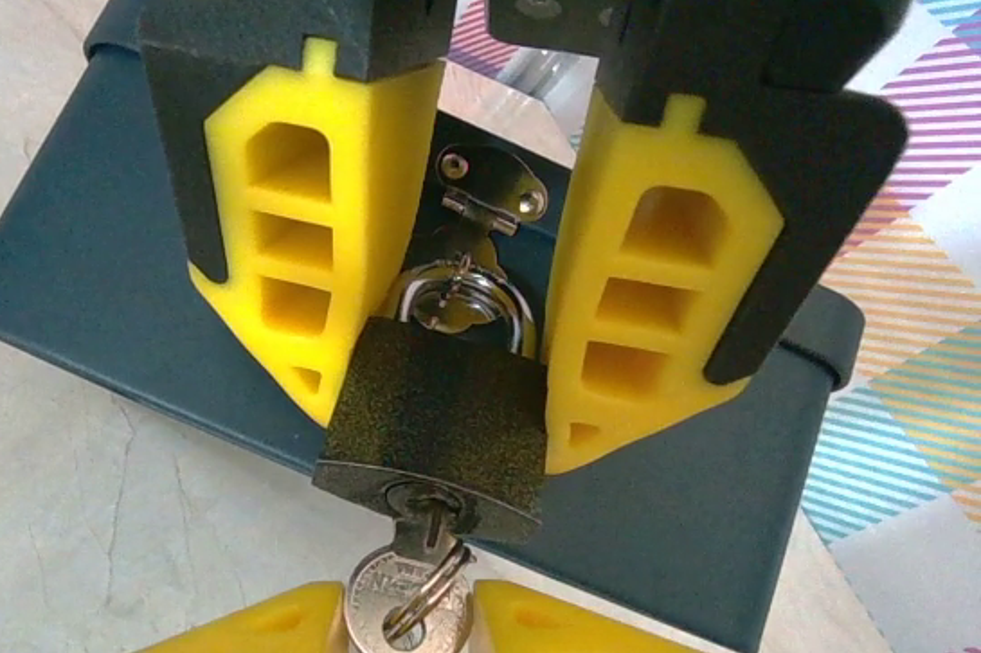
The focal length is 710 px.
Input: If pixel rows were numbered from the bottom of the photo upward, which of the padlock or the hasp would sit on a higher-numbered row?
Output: The hasp
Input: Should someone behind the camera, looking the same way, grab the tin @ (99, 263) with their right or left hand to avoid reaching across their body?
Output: Left
